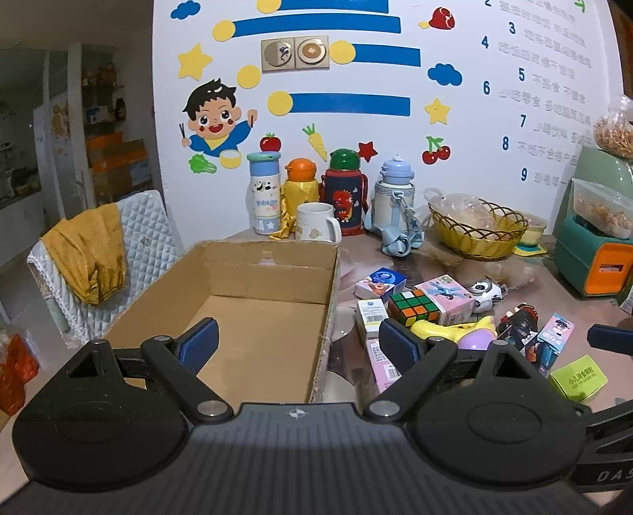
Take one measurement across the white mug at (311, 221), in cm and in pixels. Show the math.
Physical size ≈ 9.1 cm
Opposite edges: (296, 220), (339, 224)
Size in pixels = √((339 - 296)² + (224 - 220)²) = 43 px
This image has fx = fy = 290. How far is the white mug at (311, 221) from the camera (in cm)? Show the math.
Depth = focal length × physical size / size in pixels = 290 × 9.1 / 43 = 61.4 cm
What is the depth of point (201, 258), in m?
0.449
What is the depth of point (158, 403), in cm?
5.6
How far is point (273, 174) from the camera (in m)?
0.662
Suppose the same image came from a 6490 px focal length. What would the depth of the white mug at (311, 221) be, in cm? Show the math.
Depth = focal length × physical size / size in pixels = 6490 × 9.1 / 43 = 1373.5 cm
